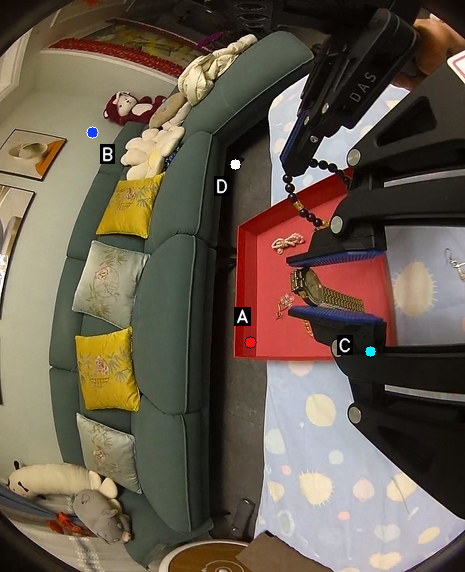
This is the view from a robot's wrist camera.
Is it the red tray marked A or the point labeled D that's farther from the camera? The point labeled D.
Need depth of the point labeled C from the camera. 2.6 inches.
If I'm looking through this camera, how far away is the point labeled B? 51.2 inches.
